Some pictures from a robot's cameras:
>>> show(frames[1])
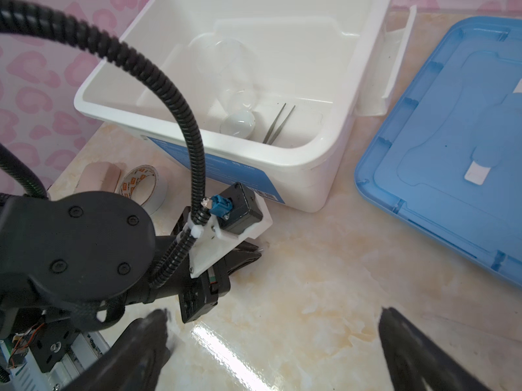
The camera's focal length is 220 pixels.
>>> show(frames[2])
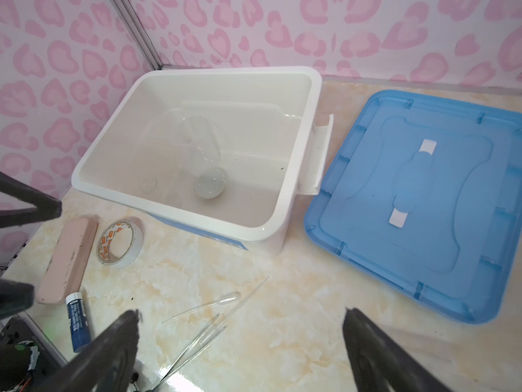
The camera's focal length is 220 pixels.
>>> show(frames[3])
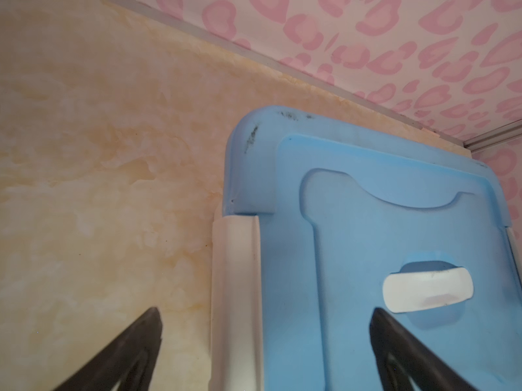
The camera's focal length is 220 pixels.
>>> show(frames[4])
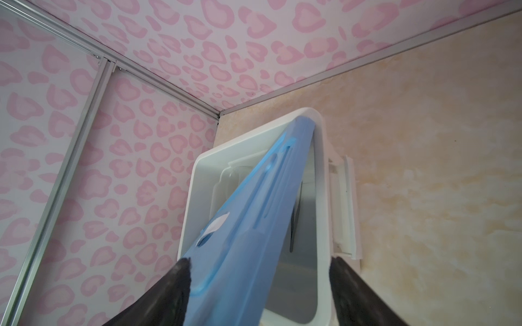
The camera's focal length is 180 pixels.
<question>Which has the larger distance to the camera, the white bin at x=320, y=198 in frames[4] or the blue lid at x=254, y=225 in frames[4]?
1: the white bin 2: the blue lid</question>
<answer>1: the white bin</answer>
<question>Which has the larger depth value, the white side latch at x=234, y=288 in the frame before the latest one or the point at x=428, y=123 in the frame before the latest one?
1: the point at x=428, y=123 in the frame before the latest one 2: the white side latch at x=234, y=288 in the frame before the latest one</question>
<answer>1: the point at x=428, y=123 in the frame before the latest one</answer>
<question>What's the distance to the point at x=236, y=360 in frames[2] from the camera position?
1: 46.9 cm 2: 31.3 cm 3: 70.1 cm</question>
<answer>2: 31.3 cm</answer>
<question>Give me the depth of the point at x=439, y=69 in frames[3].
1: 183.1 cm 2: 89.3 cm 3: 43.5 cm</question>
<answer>3: 43.5 cm</answer>
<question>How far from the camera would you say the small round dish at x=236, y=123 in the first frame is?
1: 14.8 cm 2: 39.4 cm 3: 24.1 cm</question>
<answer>2: 39.4 cm</answer>
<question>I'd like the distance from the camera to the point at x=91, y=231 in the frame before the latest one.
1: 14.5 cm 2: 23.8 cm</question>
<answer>2: 23.8 cm</answer>
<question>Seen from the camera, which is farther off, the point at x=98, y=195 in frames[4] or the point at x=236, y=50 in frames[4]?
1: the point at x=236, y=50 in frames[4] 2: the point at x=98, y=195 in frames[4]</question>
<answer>2: the point at x=98, y=195 in frames[4]</answer>
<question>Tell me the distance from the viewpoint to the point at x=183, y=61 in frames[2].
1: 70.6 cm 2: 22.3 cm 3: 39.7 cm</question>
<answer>1: 70.6 cm</answer>
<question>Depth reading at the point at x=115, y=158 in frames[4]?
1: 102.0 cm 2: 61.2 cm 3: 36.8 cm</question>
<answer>2: 61.2 cm</answer>
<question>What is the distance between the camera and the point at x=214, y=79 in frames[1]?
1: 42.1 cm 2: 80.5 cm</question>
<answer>1: 42.1 cm</answer>
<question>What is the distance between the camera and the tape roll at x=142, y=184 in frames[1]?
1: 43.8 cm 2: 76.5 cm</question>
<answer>1: 43.8 cm</answer>
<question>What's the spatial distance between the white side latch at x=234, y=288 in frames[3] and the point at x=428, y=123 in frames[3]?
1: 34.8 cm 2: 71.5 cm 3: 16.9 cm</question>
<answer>2: 71.5 cm</answer>
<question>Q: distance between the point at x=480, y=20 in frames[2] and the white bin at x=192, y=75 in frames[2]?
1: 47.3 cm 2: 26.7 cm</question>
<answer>1: 47.3 cm</answer>
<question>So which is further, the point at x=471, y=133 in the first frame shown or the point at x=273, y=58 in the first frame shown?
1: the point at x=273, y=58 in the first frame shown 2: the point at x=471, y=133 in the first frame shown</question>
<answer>1: the point at x=273, y=58 in the first frame shown</answer>
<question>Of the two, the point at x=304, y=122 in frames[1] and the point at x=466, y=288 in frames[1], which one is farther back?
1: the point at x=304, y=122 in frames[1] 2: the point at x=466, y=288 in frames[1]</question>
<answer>1: the point at x=304, y=122 in frames[1]</answer>
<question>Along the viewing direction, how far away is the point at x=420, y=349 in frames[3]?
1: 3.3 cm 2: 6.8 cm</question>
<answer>2: 6.8 cm</answer>
